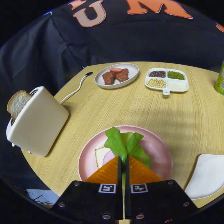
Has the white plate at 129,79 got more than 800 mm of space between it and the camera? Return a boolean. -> False
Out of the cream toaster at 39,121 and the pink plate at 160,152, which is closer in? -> The pink plate, by the look of it.
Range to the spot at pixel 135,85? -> Maybe 378 mm.
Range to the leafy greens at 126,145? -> Looks like 153 mm.
